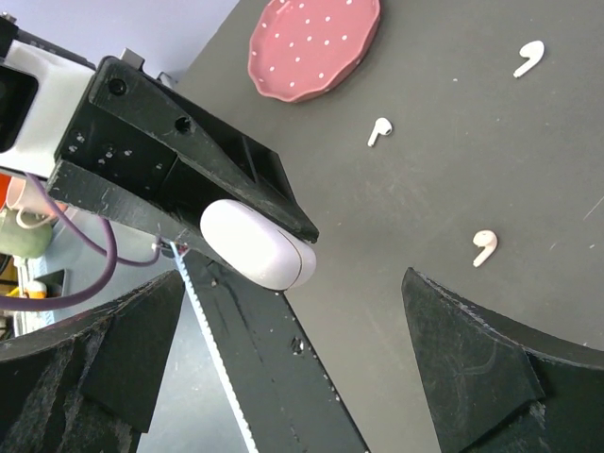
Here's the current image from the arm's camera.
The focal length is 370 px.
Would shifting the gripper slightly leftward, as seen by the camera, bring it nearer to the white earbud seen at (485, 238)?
No.
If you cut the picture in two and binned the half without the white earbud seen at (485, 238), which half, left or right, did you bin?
Left.
